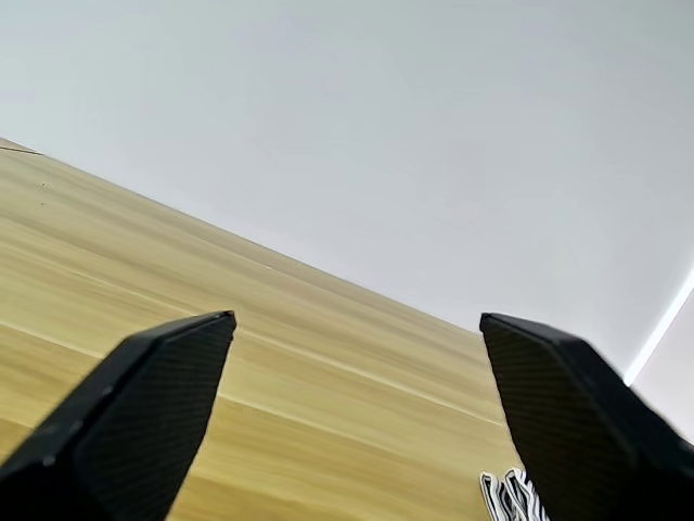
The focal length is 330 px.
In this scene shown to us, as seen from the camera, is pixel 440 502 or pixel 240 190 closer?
pixel 440 502

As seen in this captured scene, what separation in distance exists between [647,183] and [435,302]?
0.449 metres

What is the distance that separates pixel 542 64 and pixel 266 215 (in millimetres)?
524

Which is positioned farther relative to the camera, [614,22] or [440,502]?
[614,22]

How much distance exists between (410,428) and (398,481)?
2.86 inches

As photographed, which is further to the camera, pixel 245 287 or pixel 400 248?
pixel 400 248

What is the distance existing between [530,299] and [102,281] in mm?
725

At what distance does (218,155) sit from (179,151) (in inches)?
2.46

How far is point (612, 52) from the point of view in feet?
1.758

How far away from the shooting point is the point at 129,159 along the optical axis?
0.546 meters

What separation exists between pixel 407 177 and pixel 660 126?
0.461 meters

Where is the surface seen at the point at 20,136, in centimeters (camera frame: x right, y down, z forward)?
(-53.9, -23.6, 52.3)

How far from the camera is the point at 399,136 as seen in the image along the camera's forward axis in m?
0.567

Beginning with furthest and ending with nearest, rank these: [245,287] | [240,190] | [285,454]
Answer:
[240,190]
[245,287]
[285,454]

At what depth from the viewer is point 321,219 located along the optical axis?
0.610m

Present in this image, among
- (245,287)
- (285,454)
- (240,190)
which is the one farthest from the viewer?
(240,190)

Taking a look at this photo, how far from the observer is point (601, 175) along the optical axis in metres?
0.607

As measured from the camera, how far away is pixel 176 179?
22.09 inches

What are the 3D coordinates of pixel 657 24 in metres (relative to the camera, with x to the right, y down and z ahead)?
(0.508, -0.426, 0.525)

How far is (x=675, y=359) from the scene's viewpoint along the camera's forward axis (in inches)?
28.26

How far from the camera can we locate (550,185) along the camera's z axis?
0.609 meters

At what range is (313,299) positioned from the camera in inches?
19.35

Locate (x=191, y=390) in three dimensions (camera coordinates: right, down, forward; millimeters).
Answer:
(-36, 25, 75)
